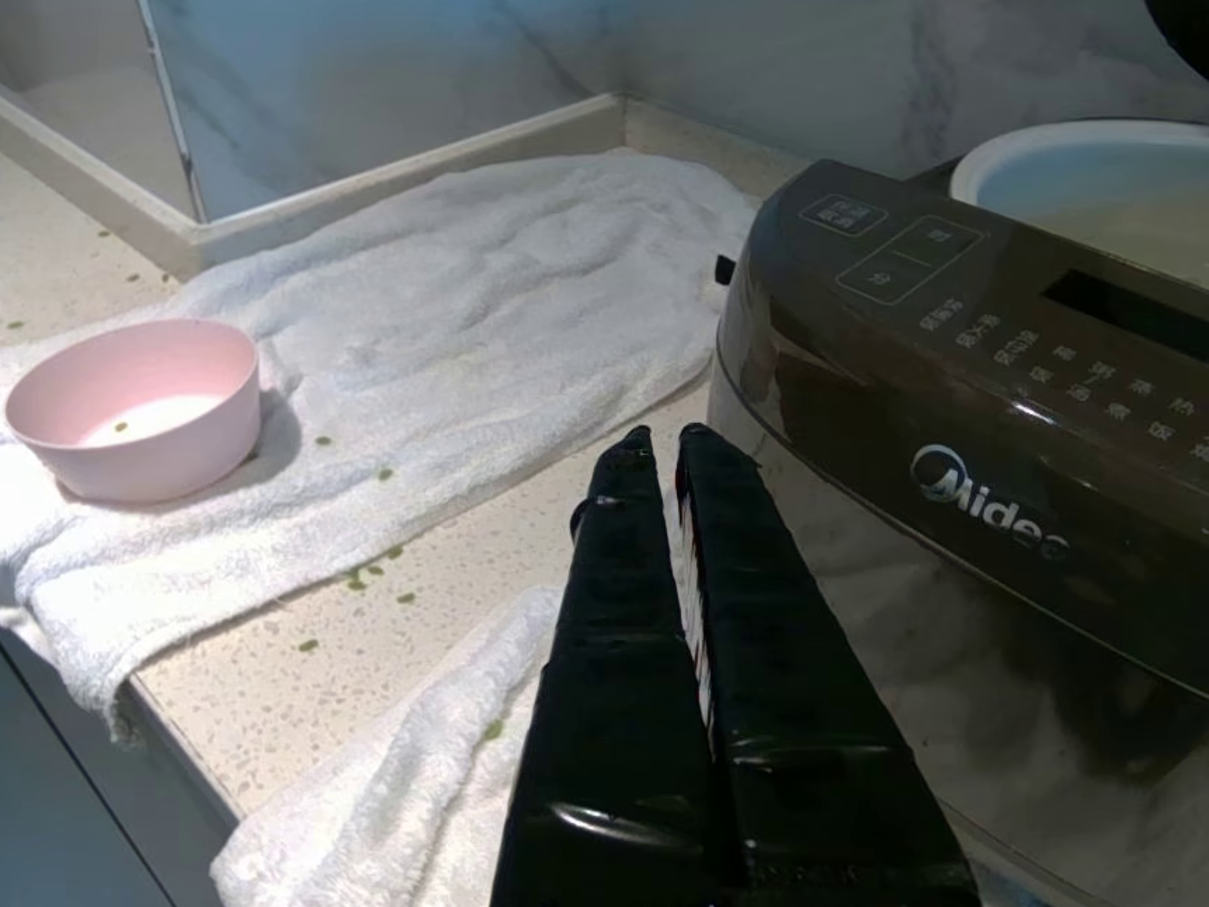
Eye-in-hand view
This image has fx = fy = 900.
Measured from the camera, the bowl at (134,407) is 19.4 in away.
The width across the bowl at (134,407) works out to 4.7 in.
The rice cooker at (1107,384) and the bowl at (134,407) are 18.6 in apart.
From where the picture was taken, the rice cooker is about 8.1 in away.
